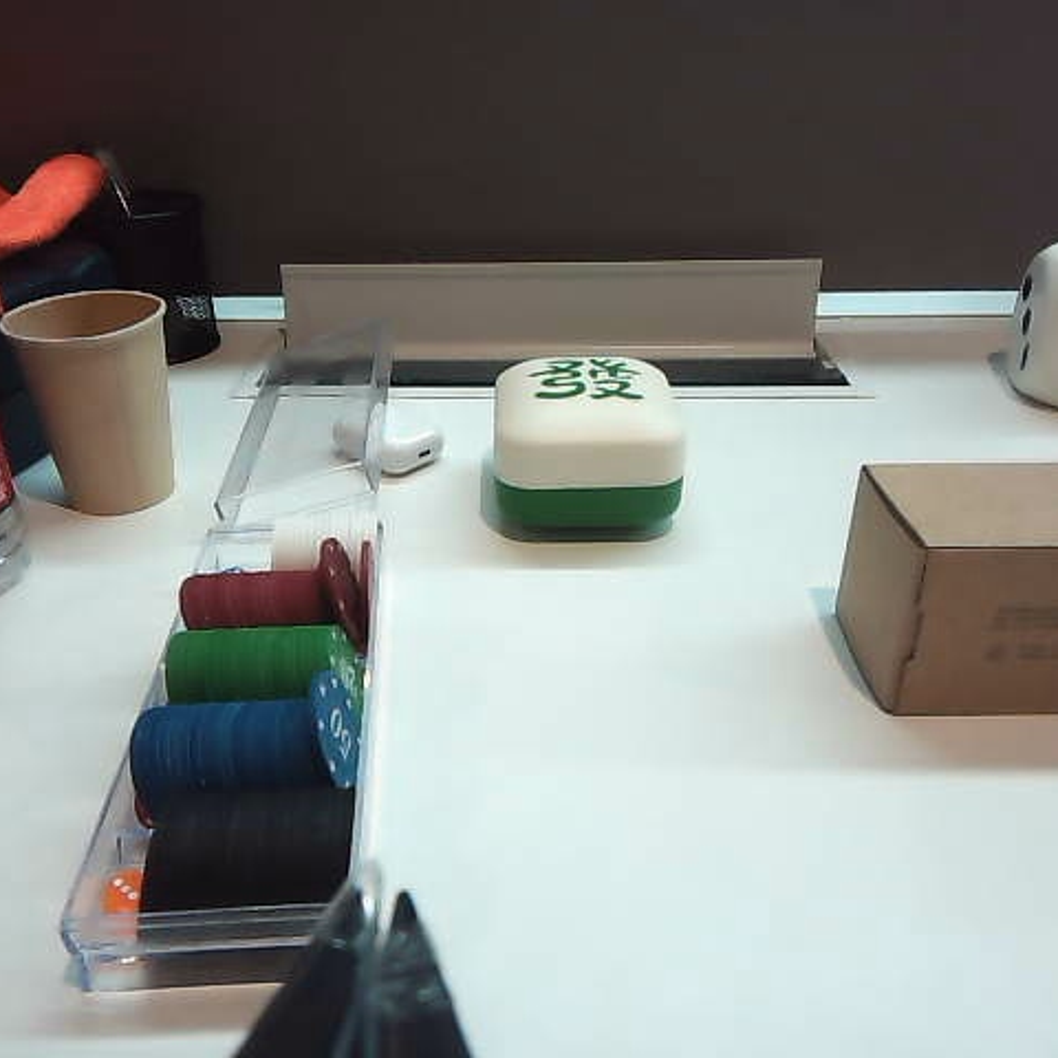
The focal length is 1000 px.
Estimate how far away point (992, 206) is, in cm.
68.3
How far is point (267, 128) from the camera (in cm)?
67.7
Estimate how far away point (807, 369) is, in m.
0.647
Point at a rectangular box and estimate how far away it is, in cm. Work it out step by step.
Pixel: (997, 589)
Endpoints: (997, 463), (997, 713)
Size in pixels = 713 − 463 = 250 px
Actual size ≈ 8.9 cm
Depth = focal length × actual size ÷ size in pixels = 1000 × 8.9 ÷ 250 = 35.6 cm
